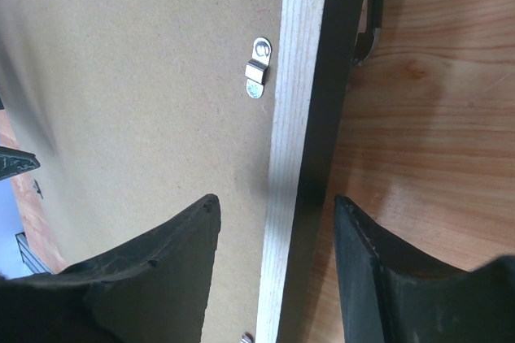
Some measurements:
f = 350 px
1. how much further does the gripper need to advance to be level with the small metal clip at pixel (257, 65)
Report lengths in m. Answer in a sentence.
In the gripper's forward direction, the gap from the tips to the small metal clip at pixel (257, 65) measures 0.035 metres.
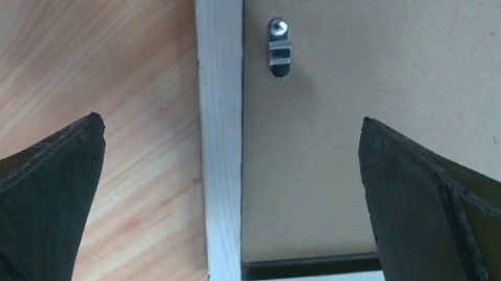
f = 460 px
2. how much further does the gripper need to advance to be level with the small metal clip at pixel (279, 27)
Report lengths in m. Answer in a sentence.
In the gripper's forward direction, the gap from the tips to the small metal clip at pixel (279, 27) measures 0.036 metres.
